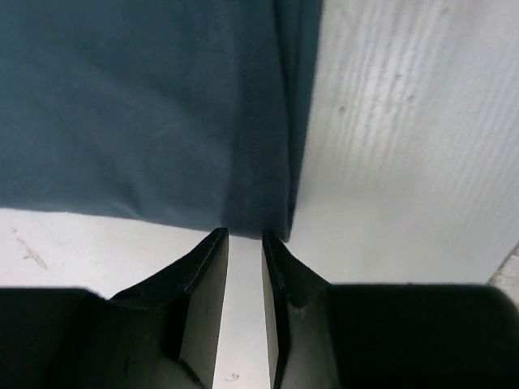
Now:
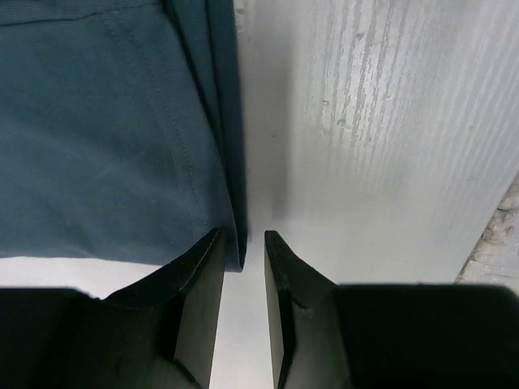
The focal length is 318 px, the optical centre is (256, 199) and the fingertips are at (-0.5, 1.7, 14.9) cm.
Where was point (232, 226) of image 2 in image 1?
[283, 199]
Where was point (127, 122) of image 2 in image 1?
[200, 79]
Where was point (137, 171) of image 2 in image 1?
[200, 131]
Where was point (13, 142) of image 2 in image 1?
[80, 90]
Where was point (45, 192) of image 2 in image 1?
[101, 147]
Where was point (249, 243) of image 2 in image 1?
[294, 219]
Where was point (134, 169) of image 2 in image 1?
[197, 129]
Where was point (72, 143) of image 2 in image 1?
[138, 99]
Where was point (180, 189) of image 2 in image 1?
[240, 153]
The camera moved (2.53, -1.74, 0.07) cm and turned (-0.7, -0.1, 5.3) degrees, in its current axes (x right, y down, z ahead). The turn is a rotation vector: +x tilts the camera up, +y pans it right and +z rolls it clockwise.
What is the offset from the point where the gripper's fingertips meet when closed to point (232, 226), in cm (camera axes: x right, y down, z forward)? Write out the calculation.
Match in image 1: (283, 199)
Lens distortion: small
With the camera's turn undone = (283, 199) rotated by (0.7, 0.1, -5.3) degrees = (283, 193)
Parallax in x = 283 − 232 = 51 px
Pixels from centre = 283 − 256 = 27 px
Depth = (focal length × move right − pixels from centre × move ahead) / parallax = (318 × 2.53 − 27 × 0.07) / 51 = (804.54 − 1.89) / 51 = 802.65 / 51 = 15.7 cm
Right of the camera = (x − centre x) × depth / focal length = (232 − 256) × 15.7 / 318 = -1.2 cm
Down from the camera = (y − centre y) × depth / focal length = (226 − 199) × 15.7 / 318 = 1.3 cm
From the fingertips = (right, down, depth) − fingertips = (-1.2, 1.3, 15.7) − (-0.5, 1.7, 14.9) = (-0.7, -0.4, 0.8) cm
If I closed now, would that point be between the fingertips? maybe
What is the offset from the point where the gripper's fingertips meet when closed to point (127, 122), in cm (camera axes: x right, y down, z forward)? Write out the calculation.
Match in image 1: (200, 79)
Lens distortion: small
With the camera's turn undone = (200, 79) rotated by (0.7, 0.1, -5.3) degrees = (189, 80)
Parallax in x = 189 − 127 = 62 px
Pixels from centre = 189 − 256 = -67 px
Depth = (focal length × move right − pixels from centre × move ahead) / parallax = (318 × 2.53 − (-67) × 0.07) / 62 = (804.54 − (-4.69)) / 62 = 809.23 / 62 = 13.1 cm
Right of the camera = (x − centre x) × depth / focal length = (127 − 256) × 13.1 / 318 = -5.3 cm
Down from the camera = (y − centre y) × depth / focal length = (122 − 199) × 13.1 / 318 = -3.2 cm
From the fingertips = (right, down, depth) − fingertips = (-5.3, -3.2, 13.1) − (-0.5, 1.7, 14.9) = (-4.8, -4.9, -1.8) cm
If I closed now, would that point be between the fingertips? no
